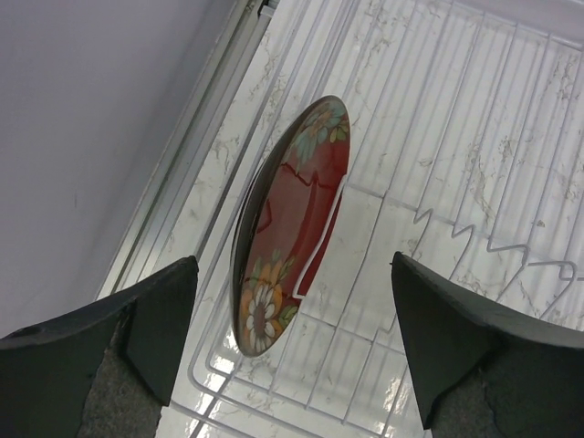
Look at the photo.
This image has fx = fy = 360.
**Question:** Tell me: the spot at pixel (469, 69) or the spot at pixel (481, 369), which is nearer the camera?
**Answer:** The spot at pixel (481, 369)

**Question:** Please identify which of the spot at pixel (524, 234) and the red floral plate at (292, 228) is nearest the camera.
**Answer:** The red floral plate at (292, 228)

**Question:** i need the depth for the spot at pixel (309, 87)
A rough figure will do. Say it as you would aloud.
**Answer:** Three hundred twenty millimetres

**Question:** Is the spot at pixel (271, 82) nearer the camera than the spot at pixel (244, 350) is? Write 1 for yes and 0 for no.
**Answer:** 0

**Question:** Taking depth into account, what's the distance between the spot at pixel (244, 350) and the red floral plate at (292, 228)? A rough figure will do. Say it as you would aloud.
**Answer:** Eighty-one millimetres

**Question:** Tell me the distance from the viewpoint to the spot at pixel (484, 236). A rough figure will do. Say it as you would aloud.
**Answer:** Three hundred five millimetres

